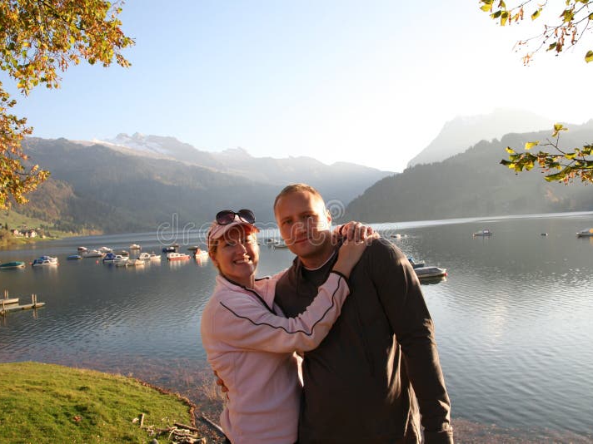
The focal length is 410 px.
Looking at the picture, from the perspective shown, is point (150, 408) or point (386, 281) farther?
point (150, 408)

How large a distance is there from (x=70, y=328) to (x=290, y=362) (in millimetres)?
37050

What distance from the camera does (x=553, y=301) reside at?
3646 centimetres

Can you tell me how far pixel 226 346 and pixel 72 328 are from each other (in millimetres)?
36866

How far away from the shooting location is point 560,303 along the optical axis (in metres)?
35.6

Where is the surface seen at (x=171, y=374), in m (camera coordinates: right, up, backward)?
(-6.66, -8.17, -21.62)

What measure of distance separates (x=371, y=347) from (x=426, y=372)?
44 centimetres

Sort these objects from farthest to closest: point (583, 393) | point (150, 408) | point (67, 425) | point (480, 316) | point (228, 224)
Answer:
point (480, 316)
point (583, 393)
point (150, 408)
point (67, 425)
point (228, 224)

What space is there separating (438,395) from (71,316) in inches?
1728

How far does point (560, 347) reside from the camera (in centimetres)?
2478

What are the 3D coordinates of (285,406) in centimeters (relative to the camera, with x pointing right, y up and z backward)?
(-10, -162, -360)

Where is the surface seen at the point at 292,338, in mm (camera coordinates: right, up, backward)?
(-31, -940, -3280)

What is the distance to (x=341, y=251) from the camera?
342 cm

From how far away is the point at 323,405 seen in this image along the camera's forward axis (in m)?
3.32

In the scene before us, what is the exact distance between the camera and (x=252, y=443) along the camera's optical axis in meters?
3.57

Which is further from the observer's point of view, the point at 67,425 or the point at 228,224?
the point at 67,425

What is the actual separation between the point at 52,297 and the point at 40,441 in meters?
48.0

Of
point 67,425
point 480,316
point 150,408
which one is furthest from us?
point 480,316

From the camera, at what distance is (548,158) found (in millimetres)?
5143

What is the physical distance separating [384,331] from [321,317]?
54cm

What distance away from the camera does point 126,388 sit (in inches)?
657

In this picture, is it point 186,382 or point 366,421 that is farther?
point 186,382

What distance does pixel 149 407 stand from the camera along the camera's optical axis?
14.7m
